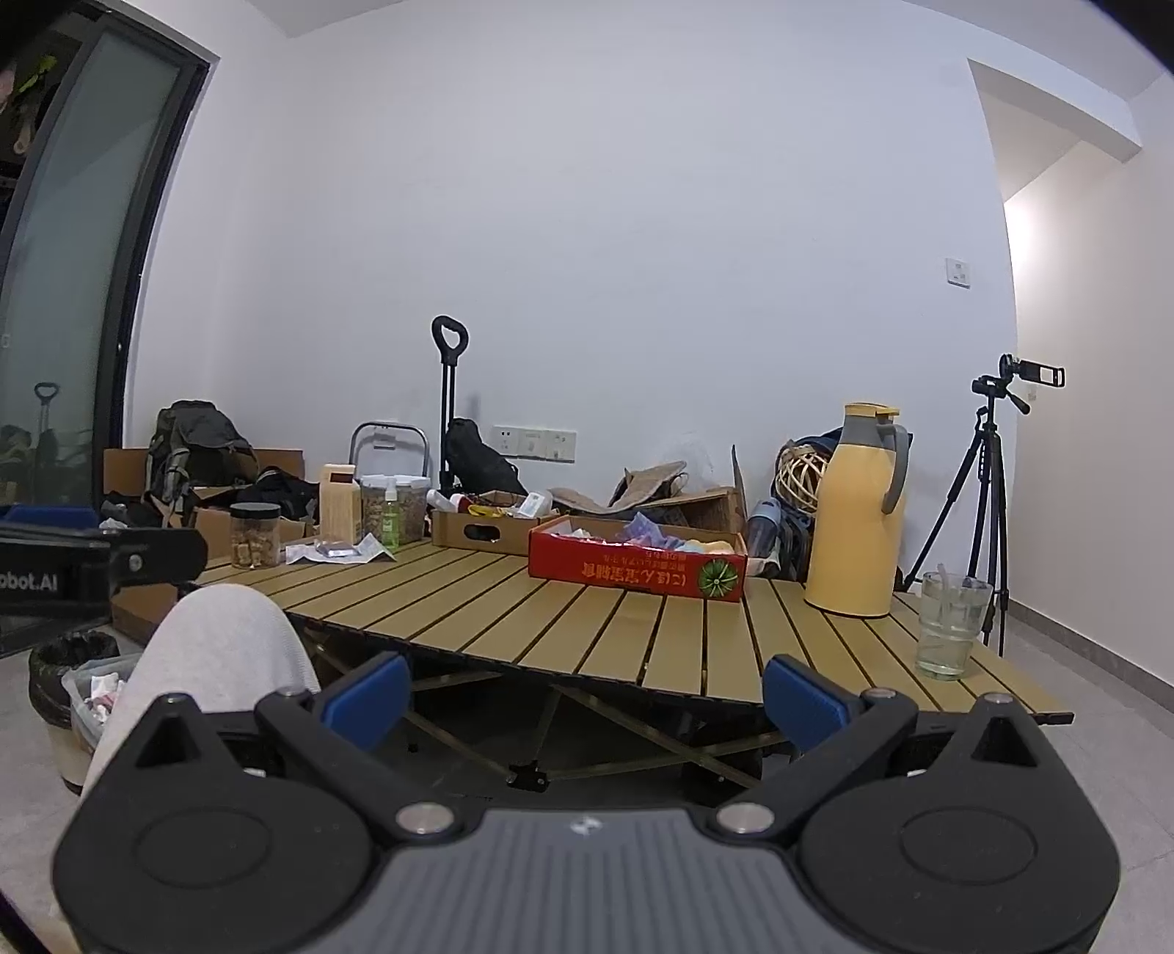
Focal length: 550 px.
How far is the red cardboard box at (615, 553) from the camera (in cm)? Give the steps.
Real size ~ 31.9 cm
Endpoints: (529, 544), (745, 568)
Size in the image = sqrt((745 - 529)**2 + (568 - 544)**2) = 217 px
Distance = focal length * real size / size in the image = 550 * 31.9 / 217 = 80.9 cm
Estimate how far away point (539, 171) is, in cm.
146.9
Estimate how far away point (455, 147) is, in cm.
149.9
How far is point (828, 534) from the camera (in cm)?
74.6
